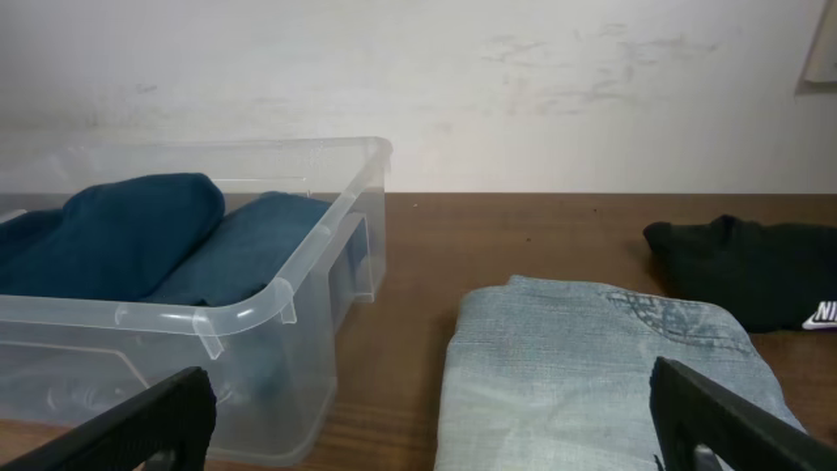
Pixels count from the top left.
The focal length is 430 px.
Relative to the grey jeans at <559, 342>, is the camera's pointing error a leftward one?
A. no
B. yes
B.
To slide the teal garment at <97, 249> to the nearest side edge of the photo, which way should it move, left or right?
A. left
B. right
A.
